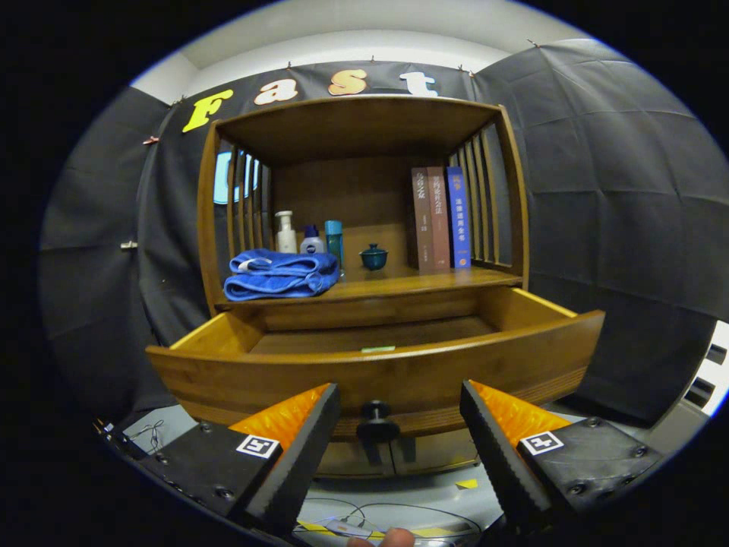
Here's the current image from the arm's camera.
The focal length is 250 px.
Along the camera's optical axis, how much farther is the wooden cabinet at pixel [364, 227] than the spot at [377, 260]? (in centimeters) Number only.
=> 9.6
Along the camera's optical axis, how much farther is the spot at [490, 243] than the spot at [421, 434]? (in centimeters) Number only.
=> 32.9
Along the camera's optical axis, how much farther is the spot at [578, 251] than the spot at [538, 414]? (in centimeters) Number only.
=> 55.6
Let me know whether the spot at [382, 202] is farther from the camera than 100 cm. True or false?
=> false
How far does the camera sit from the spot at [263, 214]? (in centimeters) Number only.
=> 64.7
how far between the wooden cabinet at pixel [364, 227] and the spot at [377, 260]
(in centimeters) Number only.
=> 14.9
